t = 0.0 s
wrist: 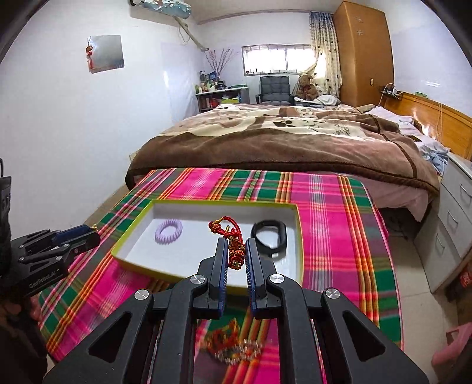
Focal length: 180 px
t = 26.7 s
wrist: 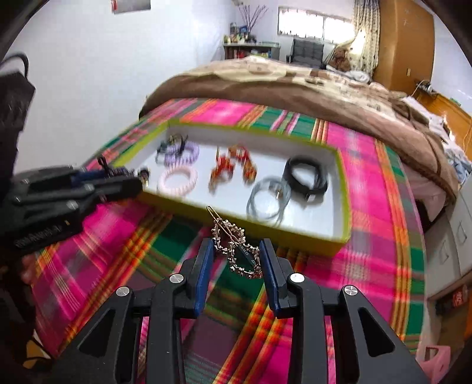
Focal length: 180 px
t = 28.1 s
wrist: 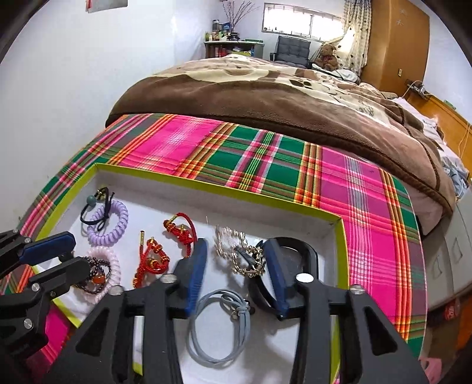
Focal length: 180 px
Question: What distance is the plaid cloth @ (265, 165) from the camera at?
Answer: Approximately 22.2 centimetres

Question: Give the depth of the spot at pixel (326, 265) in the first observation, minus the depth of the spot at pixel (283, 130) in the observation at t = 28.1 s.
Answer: -29.8 centimetres

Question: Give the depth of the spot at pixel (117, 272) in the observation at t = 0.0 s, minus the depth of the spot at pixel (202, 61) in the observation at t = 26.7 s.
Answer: -153.6 centimetres

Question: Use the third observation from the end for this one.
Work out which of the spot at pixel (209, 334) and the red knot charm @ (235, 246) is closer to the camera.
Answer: The red knot charm @ (235, 246)

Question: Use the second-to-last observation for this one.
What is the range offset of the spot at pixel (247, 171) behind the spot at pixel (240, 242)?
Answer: Approximately 9.3 centimetres

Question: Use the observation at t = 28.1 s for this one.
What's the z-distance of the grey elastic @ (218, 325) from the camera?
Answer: Approximately 10.7 centimetres

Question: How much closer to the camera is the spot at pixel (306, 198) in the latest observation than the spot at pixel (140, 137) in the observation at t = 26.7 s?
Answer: 12.5 centimetres

